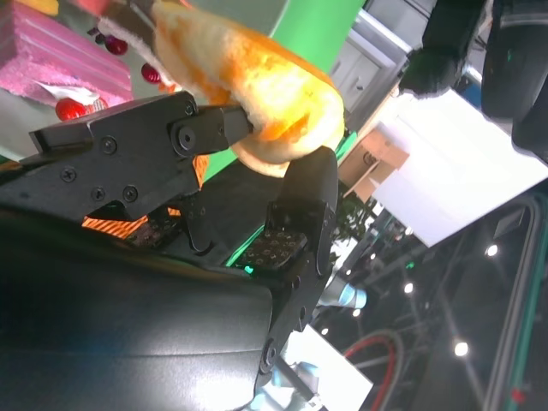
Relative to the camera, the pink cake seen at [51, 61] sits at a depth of 158 mm.
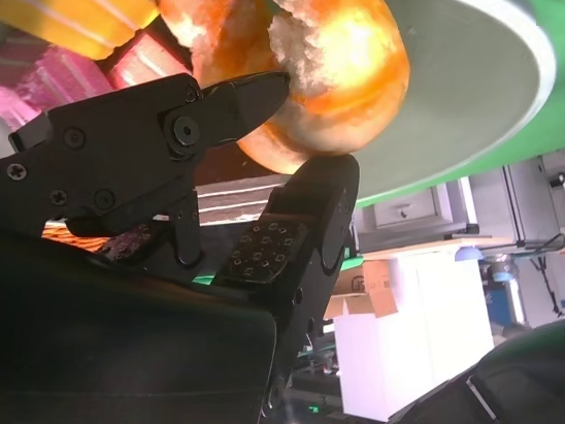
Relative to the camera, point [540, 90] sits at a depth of 107 mm.
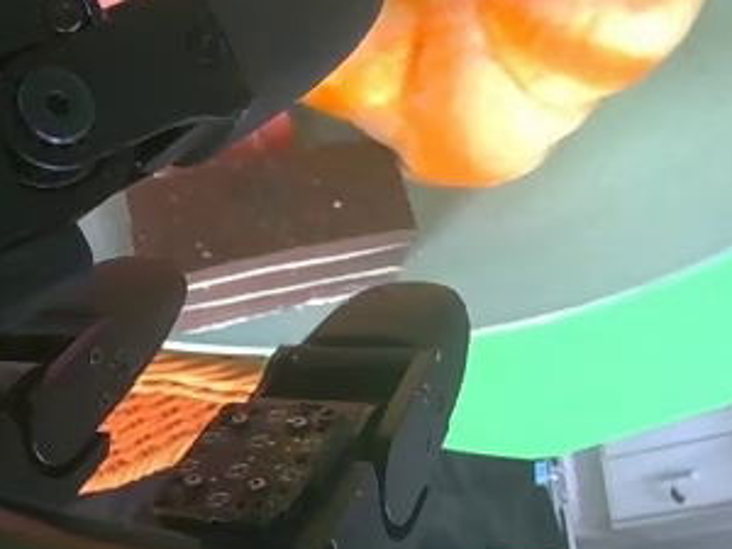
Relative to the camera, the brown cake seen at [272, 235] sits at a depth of 217 mm.
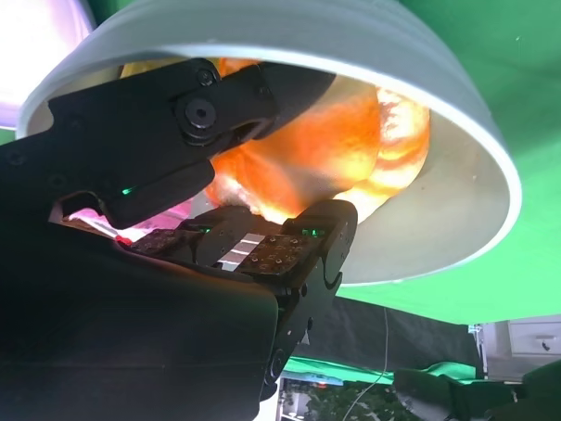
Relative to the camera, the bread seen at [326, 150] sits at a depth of 134 mm.
